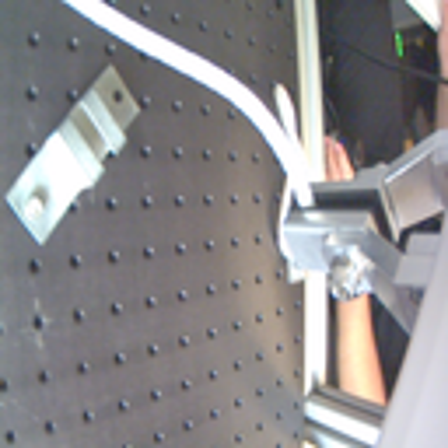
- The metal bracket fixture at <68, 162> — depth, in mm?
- 185 mm
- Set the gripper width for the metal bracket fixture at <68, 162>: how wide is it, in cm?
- 3.1 cm
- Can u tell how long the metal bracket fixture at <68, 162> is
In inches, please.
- 3.4 in
